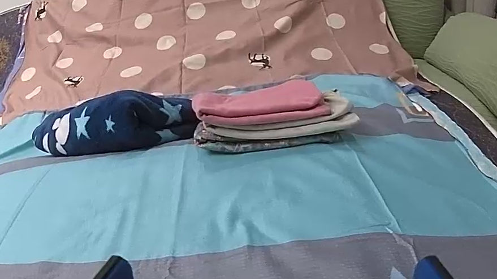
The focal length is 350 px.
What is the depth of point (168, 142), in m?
0.581
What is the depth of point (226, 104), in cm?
51.8
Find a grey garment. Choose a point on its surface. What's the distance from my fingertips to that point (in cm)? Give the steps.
Where the fingertips would meet: pixel (275, 254), depth ≈ 12.9 cm
Grey garment: pixel (282, 130), depth ≈ 49.0 cm
Ahead = object depth − fingertip depth = 49.0 − 12.9 = 36.1 cm
Right of the fingertips ≈ 1.3 cm
Down from the fingertips ≈ -7.6 cm
Straight-line distance = √(ahead² + right² + down²) = √(36.1² + 1.3² + (-7.6)²) = 36.9 cm
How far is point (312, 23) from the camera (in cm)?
114.4
